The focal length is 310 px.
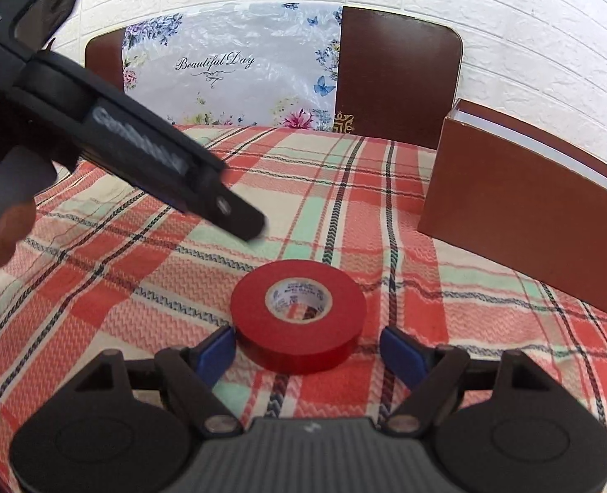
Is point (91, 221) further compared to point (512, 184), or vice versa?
point (91, 221)

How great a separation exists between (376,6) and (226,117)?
0.348 metres

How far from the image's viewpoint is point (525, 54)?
0.366 meters

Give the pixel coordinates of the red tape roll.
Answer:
(297,312)

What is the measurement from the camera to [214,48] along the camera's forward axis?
1.555 feet

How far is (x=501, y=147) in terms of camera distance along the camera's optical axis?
18.0 centimetres

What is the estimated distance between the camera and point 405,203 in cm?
30.1

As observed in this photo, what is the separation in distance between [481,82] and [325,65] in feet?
0.917

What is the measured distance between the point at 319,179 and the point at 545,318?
262mm

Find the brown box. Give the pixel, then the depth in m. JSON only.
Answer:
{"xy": [523, 228], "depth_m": 0.199}

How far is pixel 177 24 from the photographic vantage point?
1.490ft

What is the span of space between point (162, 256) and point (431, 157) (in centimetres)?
38.5

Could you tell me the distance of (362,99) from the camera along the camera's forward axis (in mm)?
480

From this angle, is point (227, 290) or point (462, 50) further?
point (462, 50)

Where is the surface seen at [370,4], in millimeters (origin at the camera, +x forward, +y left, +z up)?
(401, -109, 419)

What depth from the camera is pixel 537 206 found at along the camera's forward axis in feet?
0.604

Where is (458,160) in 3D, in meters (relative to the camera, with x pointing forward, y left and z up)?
(0.205, -0.116, 0.066)

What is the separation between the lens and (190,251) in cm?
21.3

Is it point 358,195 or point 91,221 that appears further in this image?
point 358,195
